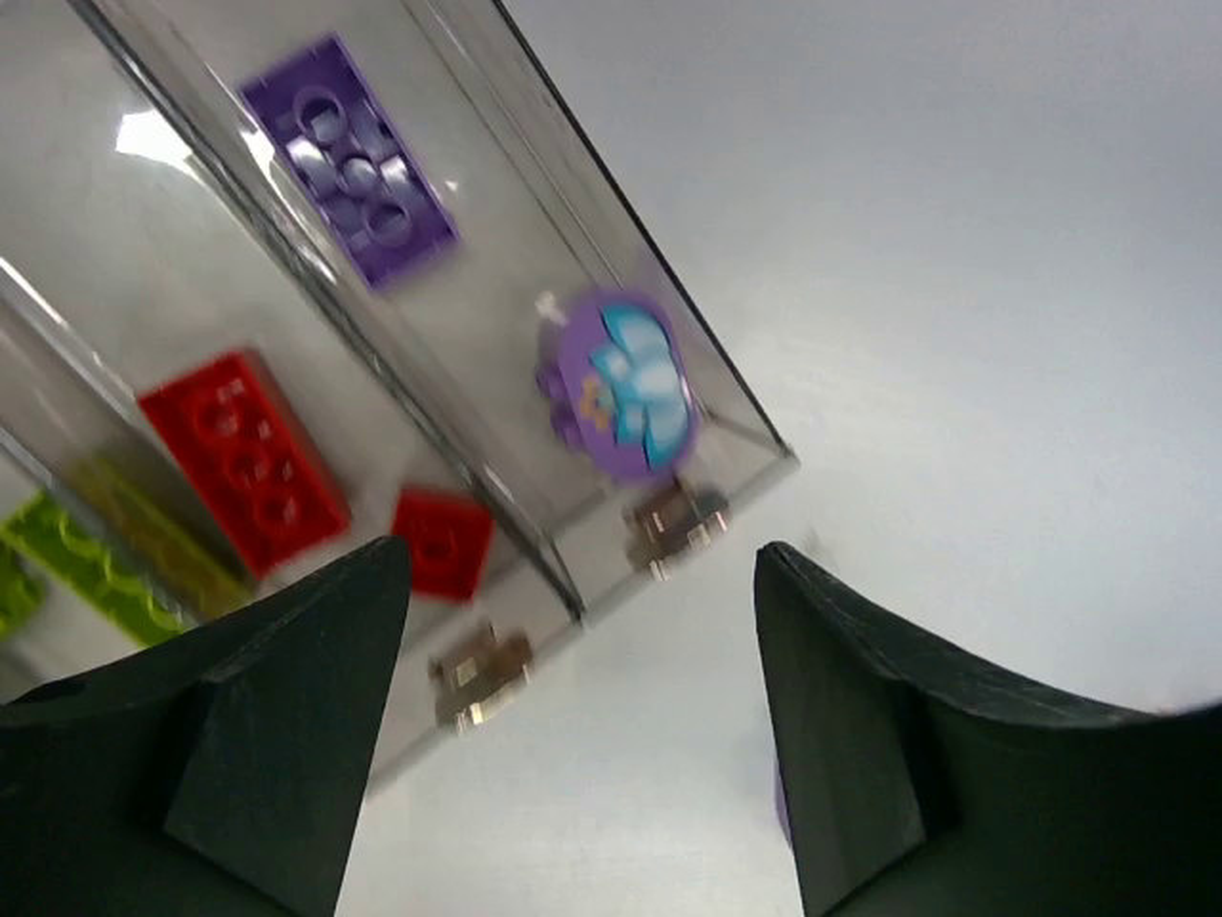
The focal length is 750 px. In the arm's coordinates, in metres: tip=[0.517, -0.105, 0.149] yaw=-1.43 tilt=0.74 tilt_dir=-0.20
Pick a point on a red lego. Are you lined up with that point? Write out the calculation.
Red lego: pixel (249, 457)
Spot straight below the gripper: (490, 458)
Gap right in the picture: about -0.074 m
Gap up in the picture: about 0.007 m
Picture right, in the arm's axes = (cos(yaw), sin(yaw)) = (cos(-1.43), sin(-1.43)) = (0.140, -0.990)
Picture up, in the arm's axes = (-sin(yaw), cos(yaw)) = (0.990, 0.140)
Move = gap right * picture right + gap up * picture up = -0.074 * (0.140, -0.990) + 0.007 * (0.990, 0.140) = (-0.003, 0.074) m
Goal = tip + move = (0.517, -0.105) + (-0.003, 0.074) = (0.514, -0.031) m
Length of the move = sqrt((-0.003)^2 + 0.074^2) = 0.074 m
Lined up (within 0.02 m)? 0.074 >= 0.02, so no
